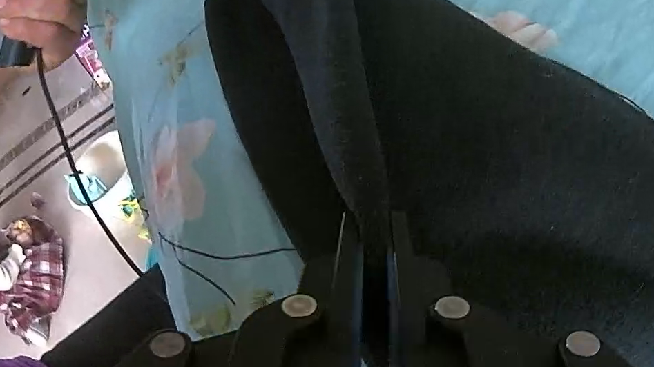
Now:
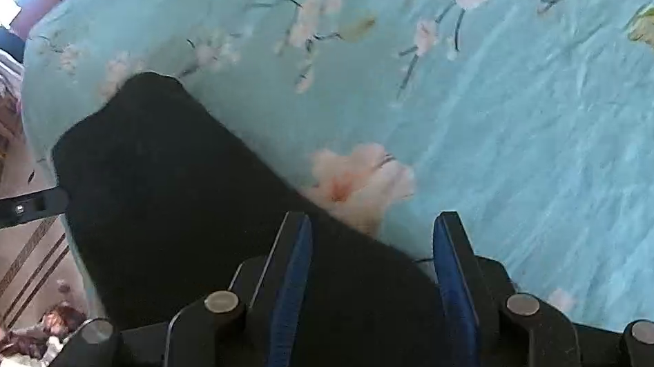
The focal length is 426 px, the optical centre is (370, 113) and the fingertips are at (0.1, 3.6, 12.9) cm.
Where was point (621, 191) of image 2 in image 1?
out of view
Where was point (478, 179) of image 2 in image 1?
[605, 44]
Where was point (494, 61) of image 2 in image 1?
out of view
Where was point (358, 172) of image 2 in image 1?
[505, 28]
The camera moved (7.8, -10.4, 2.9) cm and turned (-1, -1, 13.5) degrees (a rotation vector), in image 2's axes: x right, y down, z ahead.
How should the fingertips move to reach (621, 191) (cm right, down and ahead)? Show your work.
In image 1: out of view, so can't triangulate
Depth by eye ≈ 14.9 cm
Right of the camera ≈ 10.2 cm
Down from the camera ≈ 3.2 cm
From the fingertips = (right, down, depth) - fingertips = (10.2, 3.2, 14.9) - (0.1, 3.6, 12.9) = (10.1, -0.4, 2.0) cm
Would closing now pinch that exact spot? no
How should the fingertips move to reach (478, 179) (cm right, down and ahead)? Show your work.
In image 1: (605, 44)
Lens distortion: too large to triangulate
Depth by eye ≈ 18.5 cm
Right of the camera ≈ 4.9 cm
Down from the camera ≈ 2.9 cm
From the fingertips = (right, down, depth) - fingertips = (4.9, 2.9, 18.5) - (0.1, 3.6, 12.9) = (4.8, -0.7, 5.6) cm
Would closing now pinch that exact spot? no
